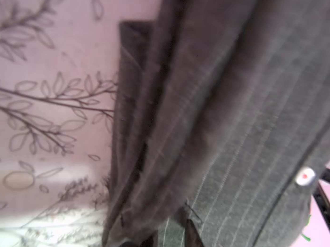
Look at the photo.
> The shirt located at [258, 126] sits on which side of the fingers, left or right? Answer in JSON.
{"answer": "right"}
